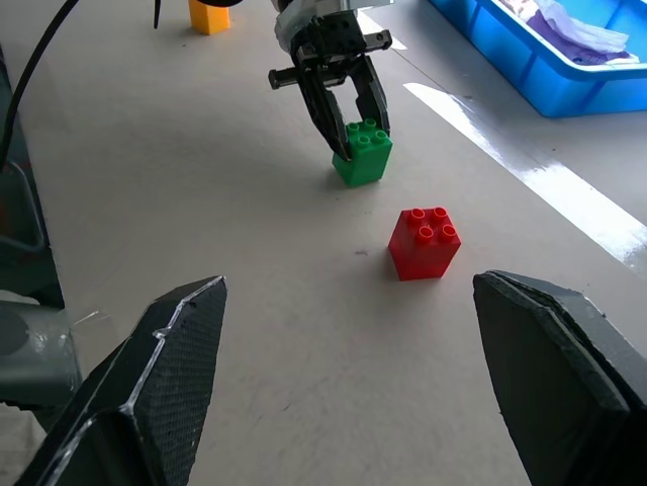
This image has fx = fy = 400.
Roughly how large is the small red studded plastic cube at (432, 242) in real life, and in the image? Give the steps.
Physical size ≈ 4.8 cm
Opposite edges: (388, 246), (460, 240)
Size in pixels = √((460 - 388)² + (246 - 240)²) = 72 px
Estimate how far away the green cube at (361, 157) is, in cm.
31.3
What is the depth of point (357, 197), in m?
0.30
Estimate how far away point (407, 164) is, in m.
0.34
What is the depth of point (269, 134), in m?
0.34
